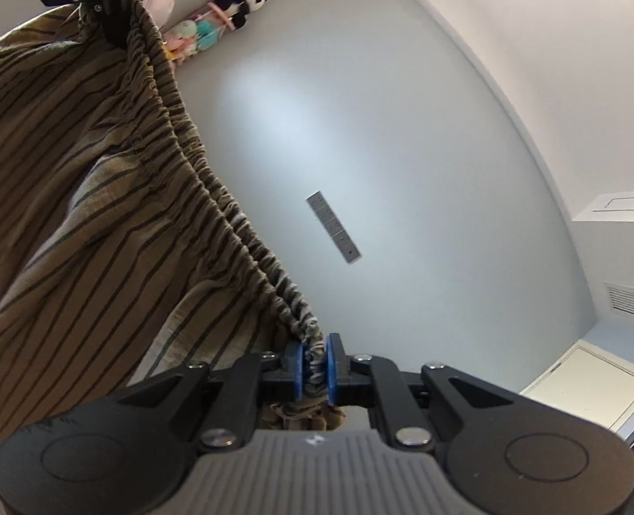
Which of these is closer to the viewer: the spot at pixel column 365, row 472 or the spot at pixel column 175, row 48?
the spot at pixel column 365, row 472
How far apart are the spot at pixel column 288, row 44 and the spot at pixel column 175, row 48 in real space, point to point? Round it. Write numbers in words.
sixty-seven centimetres
In this picture, how far from the camera is the spot at pixel column 459, row 148? Round it. Write numbers in words.
one hundred seventy-two centimetres
Q: distance between the spot at pixel column 320, row 68 and the spot at pixel column 235, row 40? Round it. Write numbers in words.
fifty-seven centimetres
Along the viewing direction, how far away is the spot at pixel column 288, row 44? Round it. Write numbers in words.
one hundred sixty-nine centimetres
how far is the spot at pixel column 459, row 148 from the spot at pixel column 573, row 217 in real life
Round it. Write numbers in words.
eighty-five centimetres
If I'm looking through this camera, how far away is the spot at pixel column 235, row 40? Round it. Write numbers in words.
one hundred sixty-eight centimetres
In this picture, how far from the camera is the spot at pixel column 573, row 217? Round it. Write numbers in words.
one hundred fifty-nine centimetres
